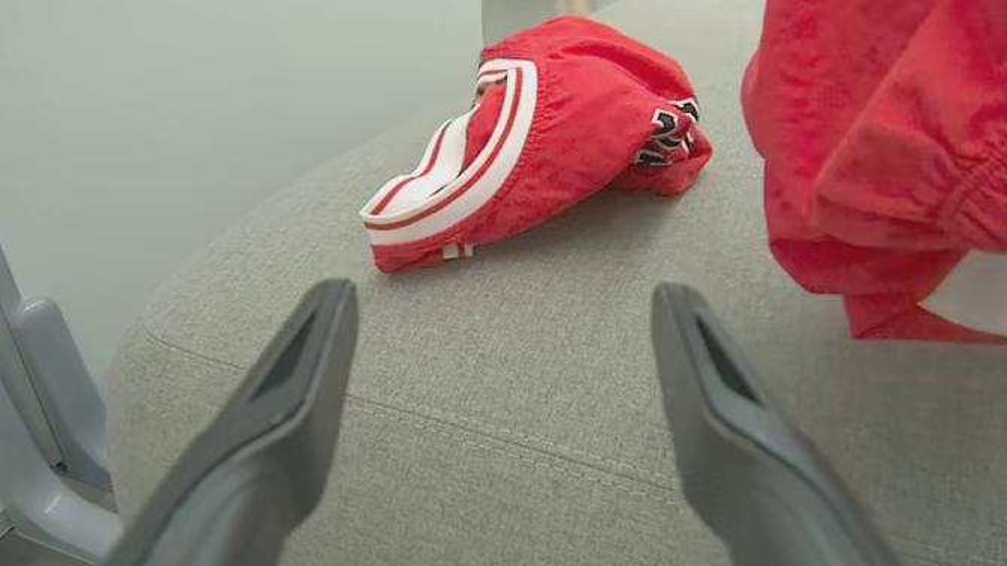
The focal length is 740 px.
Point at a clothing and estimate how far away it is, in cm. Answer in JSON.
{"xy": [578, 125], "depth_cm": 34.7}
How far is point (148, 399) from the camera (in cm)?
38.8
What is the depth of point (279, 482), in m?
0.078
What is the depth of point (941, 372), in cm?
28.8
